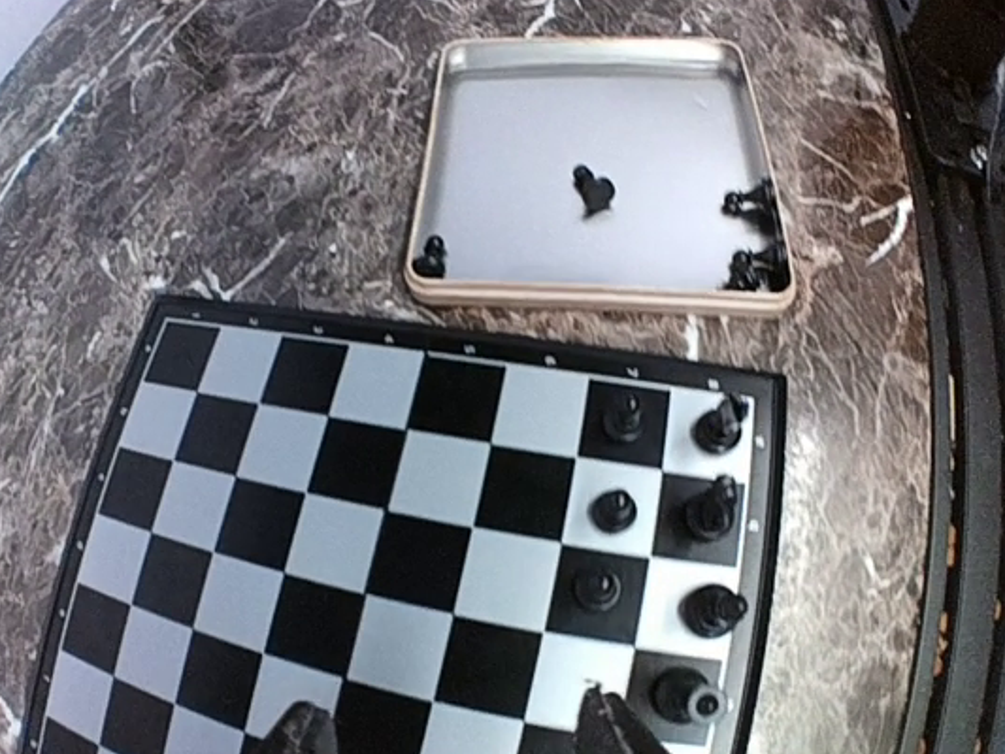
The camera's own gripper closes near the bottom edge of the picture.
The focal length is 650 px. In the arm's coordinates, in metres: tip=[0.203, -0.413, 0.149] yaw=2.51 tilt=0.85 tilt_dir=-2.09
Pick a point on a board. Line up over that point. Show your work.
Board: pixel (334, 513)
Going straight down, the gripper lands at: (504, 693)
Offset right in the picture ≈ -0.060 m
Offset up in the picture ≈ 0.067 m
Picture right, in the arm's axes = (cos(yaw), sin(yaw)) = (cos(2.51), sin(2.51)) = (-0.807, 0.590)
Picture up, in the arm's axes = (-sin(yaw), cos(yaw)) = (-0.590, -0.807)
Move = offset right * picture right + offset up * picture up = -0.060 * (-0.807, 0.590) + 0.067 * (-0.590, -0.807) = (0.009, -0.089) m
Target = tip + move = (0.203, -0.413) + (0.009, -0.089) = (0.212, -0.502) m
Distance to move = sqrt(0.009^2 + (-0.089)^2) = 0.089 m
Lined up to begin with (within 0.02 m)? 0.089 >= 0.02, so no
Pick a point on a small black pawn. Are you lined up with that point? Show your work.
Small black pawn: pixel (711, 609)
Going straight down, the gripper lands at: (504, 693)
Offset right in the picture ≈ 0.068 m
Offset up in the picture ≈ 0.022 m
Picture right, in the arm's axes = (cos(yaw), sin(yaw)) = (cos(2.51), sin(2.51)) = (-0.807, 0.590)
Picture up, in the arm's axes = (-sin(yaw), cos(yaw)) = (-0.590, -0.807)
Move = offset right * picture right + offset up * picture up = 0.068 * (-0.807, 0.590) + 0.022 * (-0.590, -0.807) = (-0.068, 0.022) m
Target = tip + move = (0.203, -0.413) + (-0.068, 0.022) = (0.135, -0.391) m
Distance to move = sqrt((-0.068)^2 + 0.022^2) = 0.071 m
Lined up (within 0.02 m)? 0.071 >= 0.02, so no
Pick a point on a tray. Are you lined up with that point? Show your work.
Tray: pixel (657, 114)
Going straight down, the gripper lands at: (504, 693)
Offset right in the picture ≈ 0.095 m
Offset up in the picture ≈ 0.264 m
Picture right, in the arm's axes = (cos(yaw), sin(yaw)) = (cos(2.51), sin(2.51)) = (-0.807, 0.590)
Picture up, in the arm's axes = (-sin(yaw), cos(yaw)) = (-0.590, -0.807)
Move = offset right * picture right + offset up * picture up = 0.095 * (-0.807, 0.590) + 0.264 * (-0.590, -0.807) = (-0.232, -0.157) m
Target = tip + move = (0.203, -0.413) + (-0.232, -0.157) = (-0.029, -0.570) m
Distance to move = sqrt((-0.232)^2 + (-0.157)^2) = 0.280 m
Lined up (within 0.02 m)? 0.280 >= 0.02, so no
